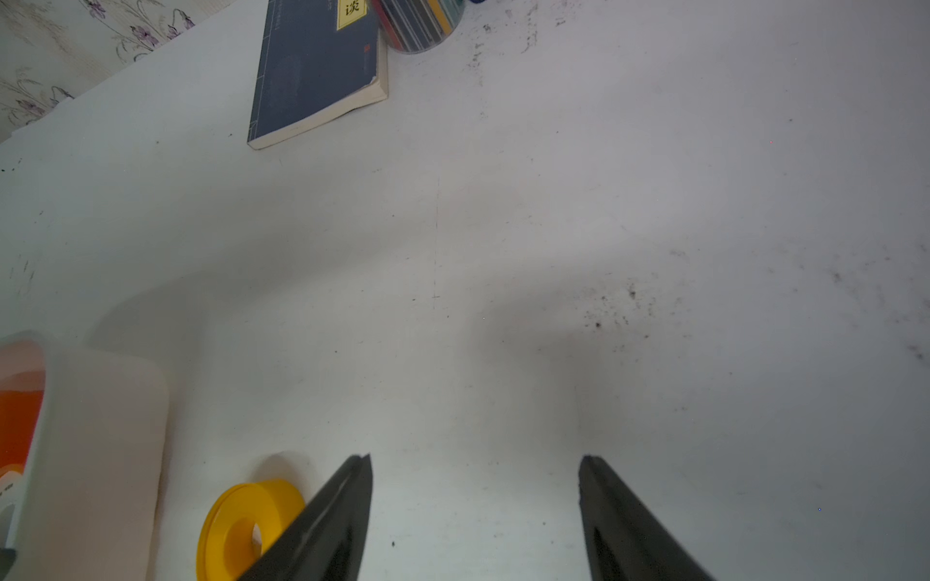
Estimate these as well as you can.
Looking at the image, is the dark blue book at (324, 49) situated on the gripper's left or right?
My answer: left.
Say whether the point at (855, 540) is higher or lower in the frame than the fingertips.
The point at (855, 540) is lower in the frame.
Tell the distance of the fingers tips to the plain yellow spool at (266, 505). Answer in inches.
5.5 in away.
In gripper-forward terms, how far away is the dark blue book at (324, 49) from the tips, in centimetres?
Around 26.5 cm to go.
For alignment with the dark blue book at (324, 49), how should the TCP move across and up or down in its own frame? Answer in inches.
It's 4.8 in to the left and 5.3 in up in the gripper's frame.
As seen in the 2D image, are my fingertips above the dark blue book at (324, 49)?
No.
